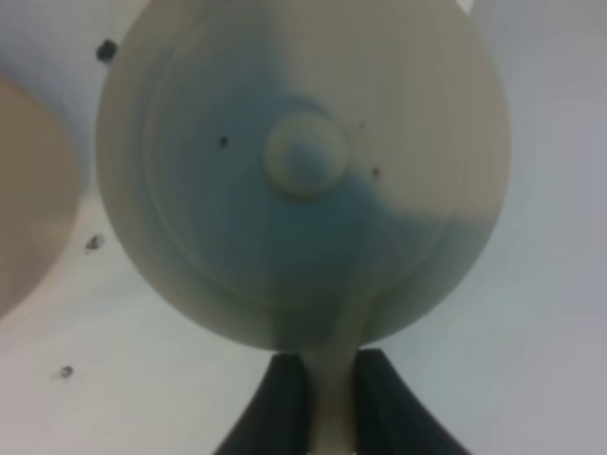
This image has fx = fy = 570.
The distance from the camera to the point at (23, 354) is 23.1 cm.
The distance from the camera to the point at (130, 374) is 28.7 cm.
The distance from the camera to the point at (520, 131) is 32.5 cm.
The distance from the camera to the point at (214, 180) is 17.7 cm.
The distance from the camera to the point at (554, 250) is 33.2 cm.
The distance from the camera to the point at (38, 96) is 17.4 cm.
